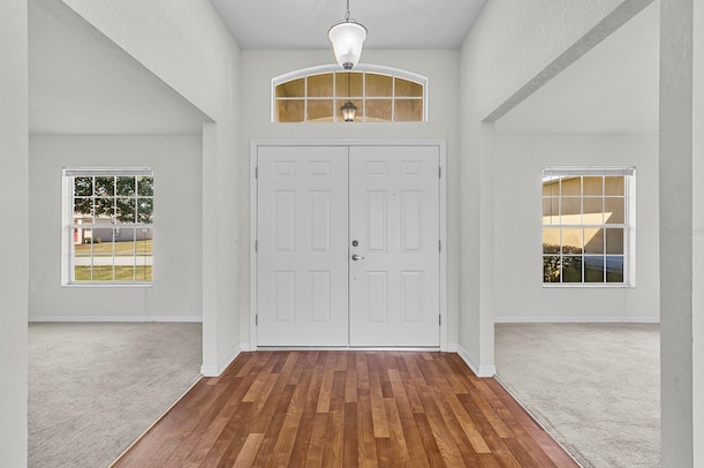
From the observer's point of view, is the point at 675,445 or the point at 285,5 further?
the point at 285,5

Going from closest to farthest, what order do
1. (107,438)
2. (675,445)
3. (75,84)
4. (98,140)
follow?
(675,445), (107,438), (75,84), (98,140)

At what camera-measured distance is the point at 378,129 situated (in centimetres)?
431

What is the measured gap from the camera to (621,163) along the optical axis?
5.81 meters

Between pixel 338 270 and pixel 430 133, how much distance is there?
5.74 feet

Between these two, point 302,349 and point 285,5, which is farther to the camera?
point 302,349

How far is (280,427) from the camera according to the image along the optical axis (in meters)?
2.65

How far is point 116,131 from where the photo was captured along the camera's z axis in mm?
5640

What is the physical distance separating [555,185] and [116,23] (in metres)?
5.88

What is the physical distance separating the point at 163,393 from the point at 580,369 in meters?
3.65

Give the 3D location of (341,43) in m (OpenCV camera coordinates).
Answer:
(-0.07, -1.33, 2.81)

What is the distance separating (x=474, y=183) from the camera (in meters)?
3.79

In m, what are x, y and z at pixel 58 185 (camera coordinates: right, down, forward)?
(-4.20, -0.70, 5.78)

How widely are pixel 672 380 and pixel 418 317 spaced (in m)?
2.94

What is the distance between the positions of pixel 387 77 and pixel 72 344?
462 centimetres

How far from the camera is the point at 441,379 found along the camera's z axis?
3.51 m

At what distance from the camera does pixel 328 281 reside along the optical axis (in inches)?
170

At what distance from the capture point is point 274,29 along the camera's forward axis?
3.85m

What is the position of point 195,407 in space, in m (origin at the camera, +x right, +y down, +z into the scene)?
(-1.13, 1.25, 2.95)

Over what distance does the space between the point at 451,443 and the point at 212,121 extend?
309cm

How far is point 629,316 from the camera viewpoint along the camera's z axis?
578cm

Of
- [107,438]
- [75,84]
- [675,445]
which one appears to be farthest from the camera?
[75,84]
